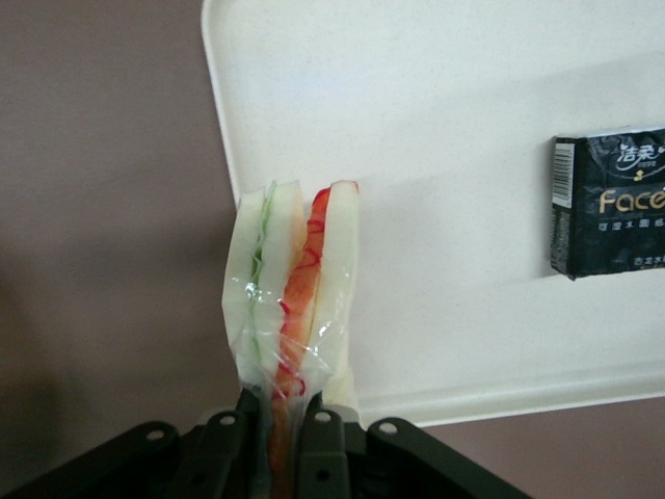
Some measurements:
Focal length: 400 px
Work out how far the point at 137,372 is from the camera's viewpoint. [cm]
25.1 cm

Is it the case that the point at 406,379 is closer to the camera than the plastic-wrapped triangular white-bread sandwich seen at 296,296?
no

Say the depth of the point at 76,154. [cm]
21.5 cm

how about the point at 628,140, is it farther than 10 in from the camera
no

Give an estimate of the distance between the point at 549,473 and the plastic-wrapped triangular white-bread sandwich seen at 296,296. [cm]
25.7 cm

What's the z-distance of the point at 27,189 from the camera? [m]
0.220 m

